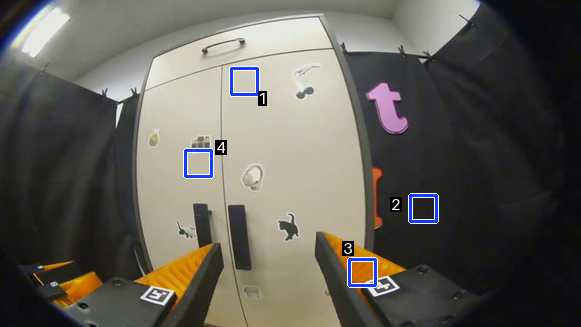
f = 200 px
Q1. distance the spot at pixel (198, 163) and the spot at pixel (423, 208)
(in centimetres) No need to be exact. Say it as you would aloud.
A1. seventy-eight centimetres

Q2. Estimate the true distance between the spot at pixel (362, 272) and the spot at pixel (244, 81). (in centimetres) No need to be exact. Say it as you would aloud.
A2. forty centimetres

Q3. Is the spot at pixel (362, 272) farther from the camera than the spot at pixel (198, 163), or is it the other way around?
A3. the spot at pixel (198, 163)

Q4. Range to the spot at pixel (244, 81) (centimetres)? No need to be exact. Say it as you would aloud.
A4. thirty-six centimetres

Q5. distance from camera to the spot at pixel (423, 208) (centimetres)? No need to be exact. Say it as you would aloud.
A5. sixty-two centimetres

